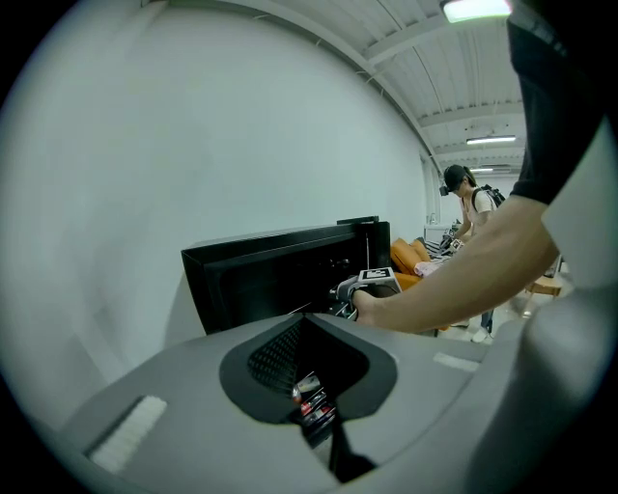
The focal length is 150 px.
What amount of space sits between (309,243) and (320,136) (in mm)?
799

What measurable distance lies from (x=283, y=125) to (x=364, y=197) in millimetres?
718

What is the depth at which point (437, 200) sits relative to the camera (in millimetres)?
3166

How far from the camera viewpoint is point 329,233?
0.280 m

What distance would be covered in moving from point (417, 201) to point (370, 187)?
1592 mm

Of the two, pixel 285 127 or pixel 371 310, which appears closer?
pixel 371 310

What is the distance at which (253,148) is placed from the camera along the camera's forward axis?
1.739 feet

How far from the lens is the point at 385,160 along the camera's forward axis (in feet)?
4.069

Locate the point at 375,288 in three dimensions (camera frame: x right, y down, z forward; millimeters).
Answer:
(122, 81, 245)

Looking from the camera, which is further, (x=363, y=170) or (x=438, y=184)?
(x=438, y=184)

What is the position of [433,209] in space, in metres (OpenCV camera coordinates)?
(3.085, -0.865, 2.905)

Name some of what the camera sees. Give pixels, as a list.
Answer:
- fridge [279, 275]

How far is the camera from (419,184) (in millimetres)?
2088

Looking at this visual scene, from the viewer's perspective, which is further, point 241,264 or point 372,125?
point 372,125

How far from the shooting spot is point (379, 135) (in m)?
1.163

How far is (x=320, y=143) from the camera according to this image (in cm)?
73.5

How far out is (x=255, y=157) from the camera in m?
0.540

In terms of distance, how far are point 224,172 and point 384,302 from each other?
629mm
